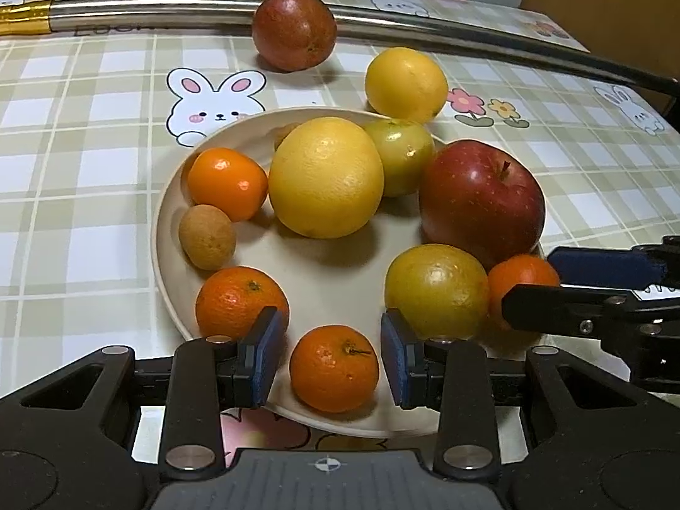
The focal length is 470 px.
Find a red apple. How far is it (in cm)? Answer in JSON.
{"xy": [479, 198], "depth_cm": 20.9}
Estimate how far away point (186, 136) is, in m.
0.281
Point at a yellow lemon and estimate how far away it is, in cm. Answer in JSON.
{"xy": [324, 181], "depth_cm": 20.7}
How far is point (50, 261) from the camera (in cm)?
19.9
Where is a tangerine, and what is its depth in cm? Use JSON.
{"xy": [234, 297], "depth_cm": 17.0}
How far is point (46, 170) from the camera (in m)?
0.237
